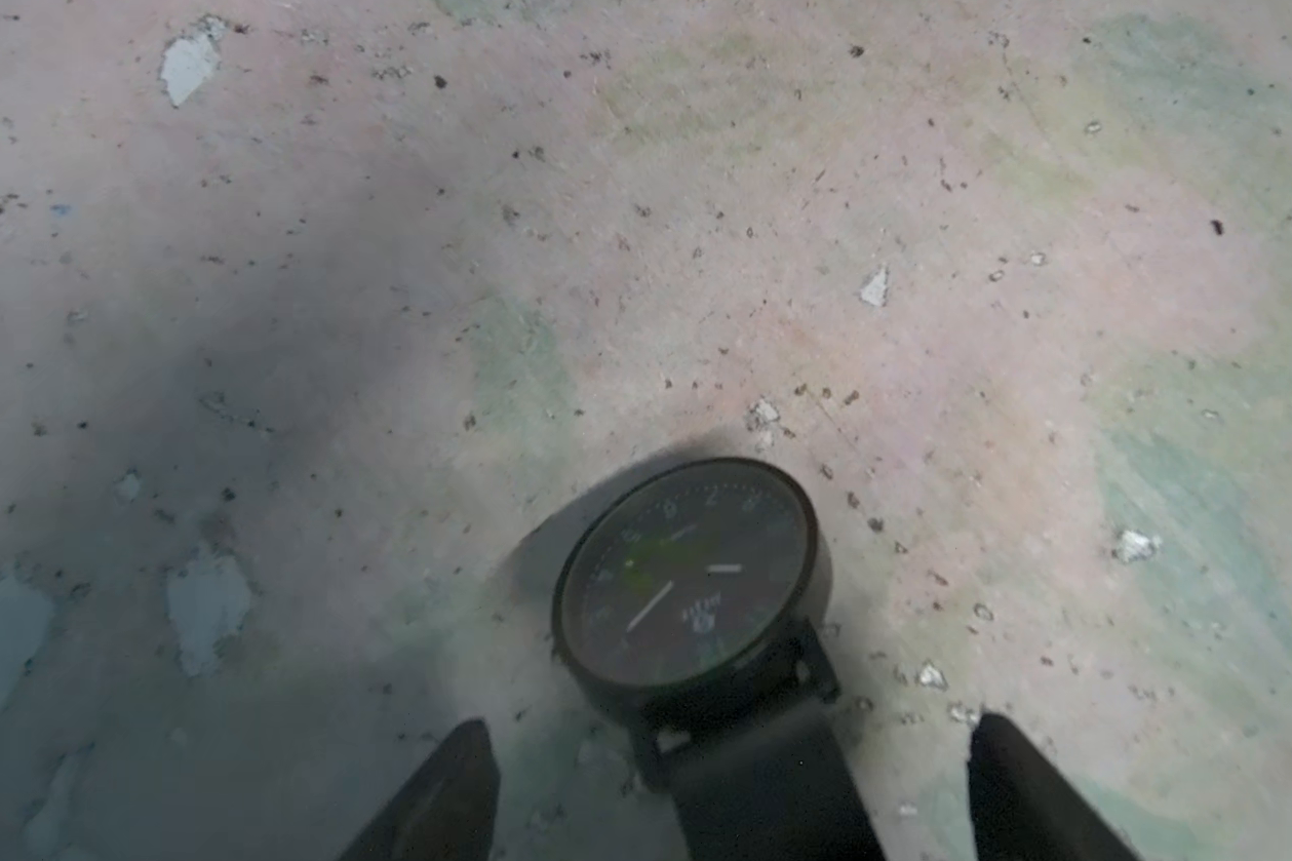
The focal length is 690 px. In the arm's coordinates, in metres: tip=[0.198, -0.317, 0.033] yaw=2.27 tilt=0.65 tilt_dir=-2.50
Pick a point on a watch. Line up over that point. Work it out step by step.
Watch: at (689, 578)
Going straight down, the gripper lands at: (732, 727)
Offset right in the image ~ -0.006 m
Offset up in the image ~ 0.019 m
Image right, in the arm's axes = (cos(yaw), sin(yaw)) = (cos(2.27), sin(2.27)) = (-0.644, 0.765)
Image up, in the arm's axes = (-sin(yaw), cos(yaw)) = (-0.765, -0.644)
Move = offset right * image right + offset up * image up = -0.006 * (-0.644, 0.765) + 0.019 * (-0.765, -0.644) = (-0.011, -0.017) m
Target = tip + move = (0.198, -0.317) + (-0.011, -0.017) = (0.187, -0.334) m
Length of the move = sqrt((-0.011)**2 + (-0.017)**2) = 0.02025 m
Already lined up (within 0.02 m)? 0.02025 >= 0.02, so no
